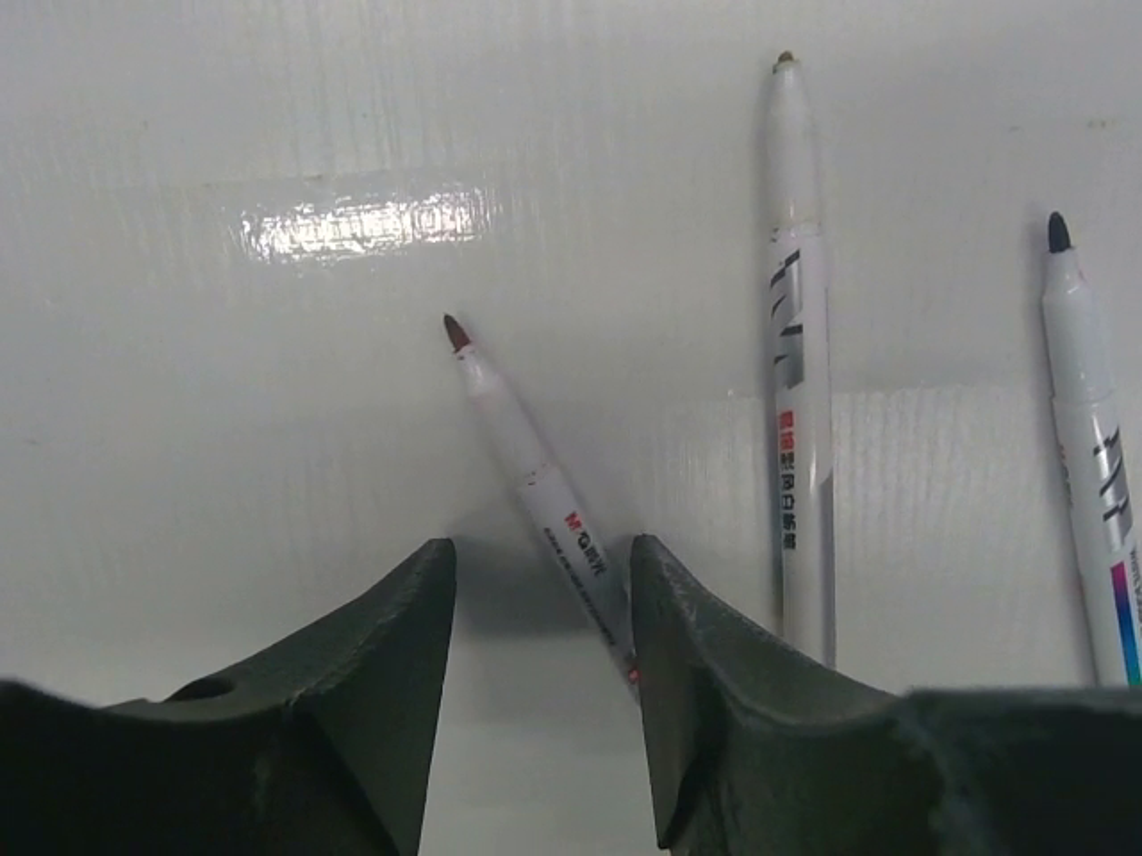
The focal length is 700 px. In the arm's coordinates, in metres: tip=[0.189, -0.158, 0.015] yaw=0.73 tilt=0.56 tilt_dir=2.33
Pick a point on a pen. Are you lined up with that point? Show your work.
Pen: pixel (798, 284)
Where the gripper would land: (541, 550)
Gap right in the picture ≈ 0.047 m
Gap up in the picture ≈ 0.056 m
Picture right, in the arm's axes = (cos(yaw), sin(yaw)) = (cos(0.73), sin(0.73)) = (0.745, 0.667)
Picture up, in the arm's axes = (-sin(yaw), cos(yaw)) = (-0.667, 0.745)
Move = gap right · picture right + gap up · picture up = 0.047 · (0.745, 0.667) + 0.056 · (-0.667, 0.745) = (-0.002, 0.073) m
New position = tip + move = (0.189, -0.158) + (-0.002, 0.073) = (0.187, -0.085) m
Distance to move = √((-0.002)² + 0.073²) = 0.073 m
Lined up (within 0.02 m)? 0.073 ≥ 0.02, so no
